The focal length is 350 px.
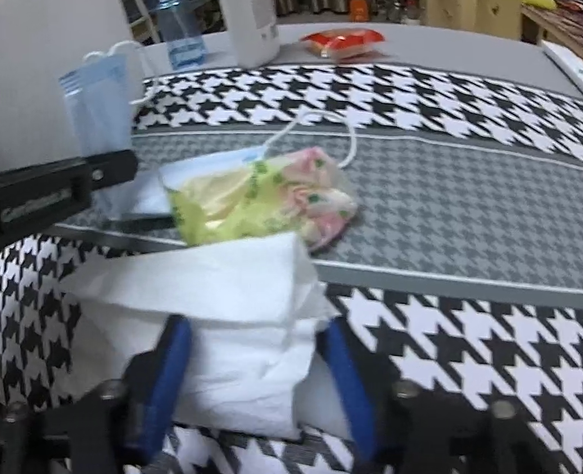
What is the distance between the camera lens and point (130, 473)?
0.323 ft

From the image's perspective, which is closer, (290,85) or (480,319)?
(480,319)

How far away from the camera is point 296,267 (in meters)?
0.11

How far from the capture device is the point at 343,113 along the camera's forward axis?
24.1cm

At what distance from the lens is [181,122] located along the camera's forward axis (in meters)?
0.26

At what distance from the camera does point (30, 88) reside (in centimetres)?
16.3

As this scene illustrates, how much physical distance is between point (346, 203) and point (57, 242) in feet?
0.60

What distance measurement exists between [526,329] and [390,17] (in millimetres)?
3377

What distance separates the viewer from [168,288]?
11.7 centimetres

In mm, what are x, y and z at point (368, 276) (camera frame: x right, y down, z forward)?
(34, 17, 148)

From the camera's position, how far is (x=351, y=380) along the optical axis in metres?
0.09

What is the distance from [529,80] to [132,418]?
15.88 inches

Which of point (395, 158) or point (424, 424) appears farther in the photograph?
point (395, 158)

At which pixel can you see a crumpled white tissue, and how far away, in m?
[234,319], 0.102 m

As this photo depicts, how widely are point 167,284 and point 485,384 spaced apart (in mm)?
127

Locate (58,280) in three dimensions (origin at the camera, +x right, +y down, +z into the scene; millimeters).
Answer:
(-134, 26, 166)

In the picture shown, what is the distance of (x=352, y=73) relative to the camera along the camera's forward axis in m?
0.29

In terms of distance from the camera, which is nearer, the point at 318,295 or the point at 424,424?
the point at 424,424
